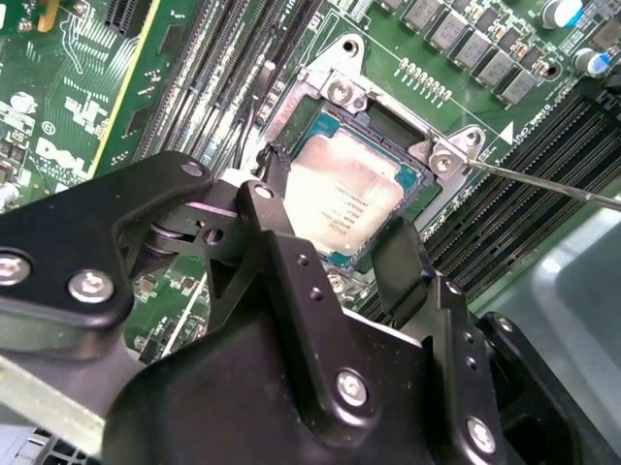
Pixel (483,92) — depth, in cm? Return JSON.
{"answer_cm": 13.5}
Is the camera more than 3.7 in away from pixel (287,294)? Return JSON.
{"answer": false}
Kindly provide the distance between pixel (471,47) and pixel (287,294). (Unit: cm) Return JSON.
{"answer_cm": 10.4}
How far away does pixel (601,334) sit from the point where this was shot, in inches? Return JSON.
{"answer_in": 5.2}
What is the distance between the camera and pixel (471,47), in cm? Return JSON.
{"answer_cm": 12.4}
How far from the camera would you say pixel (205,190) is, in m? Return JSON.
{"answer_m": 0.106}
